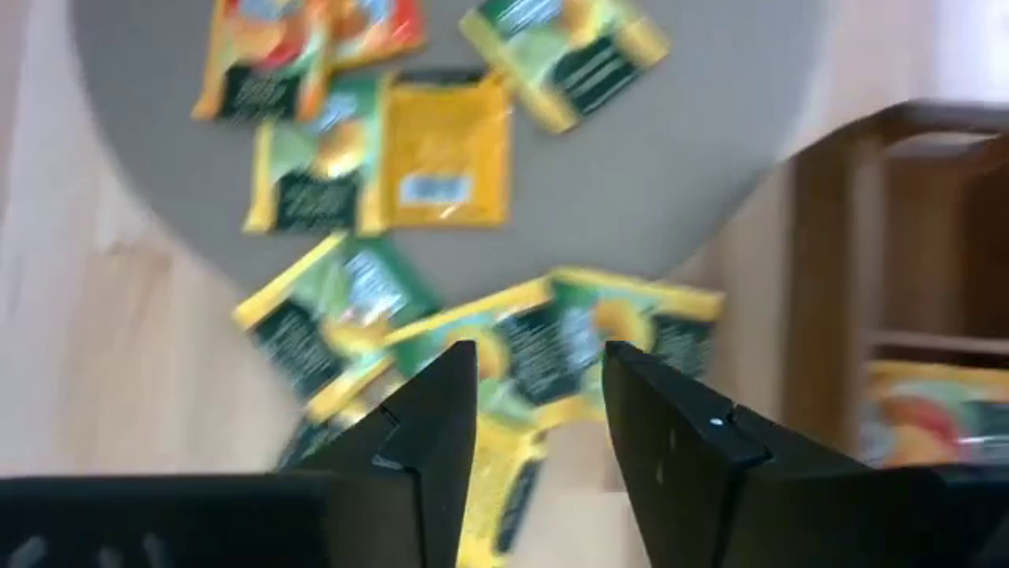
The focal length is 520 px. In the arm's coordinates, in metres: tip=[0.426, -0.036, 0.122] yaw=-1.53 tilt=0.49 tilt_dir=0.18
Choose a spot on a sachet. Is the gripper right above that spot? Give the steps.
Sachet: pixel (930, 414)
Spot straight below the gripper: (545, 358)
Offset right in the image ≈ 0.158 m
Offset up in the image ≈ -0.022 m
Image right, in the arm's axes = (cos(yaw), sin(yaw)) = (cos(-1.53), sin(-1.53)) = (0.041, -0.999)
Image up, in the arm's axes = (-sin(yaw), cos(yaw)) = (0.999, 0.041)
Move = offset right * image right + offset up * image up = 0.158 * (0.041, -0.999) + (-0.022) * (0.999, 0.041) = (-0.015, -0.159) m
Target = tip + move = (0.426, -0.036) + (-0.015, -0.159) = (0.411, -0.195) m
Length of the move = sqrt((-0.015)^2 + (-0.159)^2) = 0.160 m
Lined up (within 0.02 m)? 0.160 >= 0.02, so no
